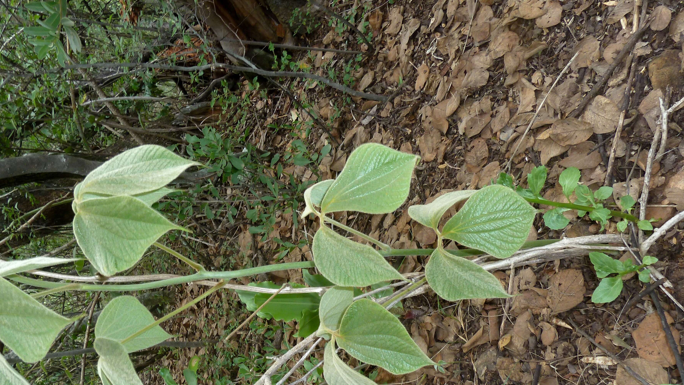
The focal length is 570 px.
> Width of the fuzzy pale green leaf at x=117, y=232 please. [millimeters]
approx. 91 millimetres
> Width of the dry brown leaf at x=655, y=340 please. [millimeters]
approx. 66 millimetres
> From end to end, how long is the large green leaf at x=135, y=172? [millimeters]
approx. 116 millimetres
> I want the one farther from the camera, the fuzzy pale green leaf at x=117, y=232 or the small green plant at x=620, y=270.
the small green plant
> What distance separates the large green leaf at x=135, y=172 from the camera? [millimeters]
approx. 548 millimetres
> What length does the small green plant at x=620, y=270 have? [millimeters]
approx. 110 millimetres
